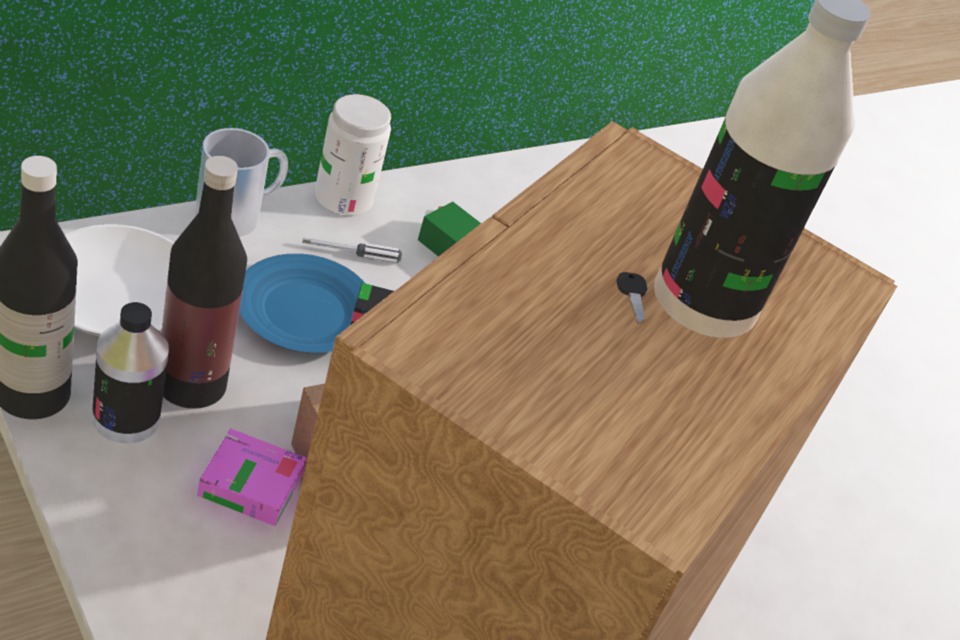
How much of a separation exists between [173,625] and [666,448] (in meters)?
0.677

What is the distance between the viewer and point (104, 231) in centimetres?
161.7

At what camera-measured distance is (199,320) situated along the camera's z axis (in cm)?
141.0

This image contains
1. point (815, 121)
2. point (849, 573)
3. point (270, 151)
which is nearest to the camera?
point (815, 121)

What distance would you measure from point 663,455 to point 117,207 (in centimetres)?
154.0

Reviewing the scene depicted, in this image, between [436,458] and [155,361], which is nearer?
[436,458]

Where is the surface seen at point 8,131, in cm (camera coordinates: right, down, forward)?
(-65.8, -26.3, 196.1)

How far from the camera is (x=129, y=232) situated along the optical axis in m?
1.625

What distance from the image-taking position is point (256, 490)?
1406 mm

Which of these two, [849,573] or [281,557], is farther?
[849,573]

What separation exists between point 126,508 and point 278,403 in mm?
217

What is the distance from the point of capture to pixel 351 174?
173.5cm

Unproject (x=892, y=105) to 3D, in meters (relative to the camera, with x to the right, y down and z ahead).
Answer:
(0.680, -0.353, 2.316)

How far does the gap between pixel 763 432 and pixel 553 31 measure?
64.50 inches

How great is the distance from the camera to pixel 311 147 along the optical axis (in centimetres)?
227.4

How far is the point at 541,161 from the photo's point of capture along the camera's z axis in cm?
197.2

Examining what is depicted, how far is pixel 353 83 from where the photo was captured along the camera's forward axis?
2.221m
